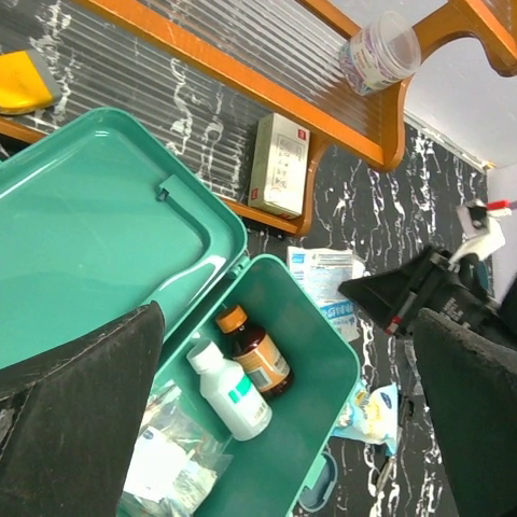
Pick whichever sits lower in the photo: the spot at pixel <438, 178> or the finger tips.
the finger tips
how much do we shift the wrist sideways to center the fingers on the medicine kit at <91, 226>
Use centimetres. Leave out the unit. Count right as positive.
-15
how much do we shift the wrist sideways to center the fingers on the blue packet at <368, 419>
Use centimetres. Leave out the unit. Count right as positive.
10
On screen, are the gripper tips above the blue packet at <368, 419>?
yes
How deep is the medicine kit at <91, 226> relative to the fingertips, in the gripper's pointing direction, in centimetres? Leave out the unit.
13
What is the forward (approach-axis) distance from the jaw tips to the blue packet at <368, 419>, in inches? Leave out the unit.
4
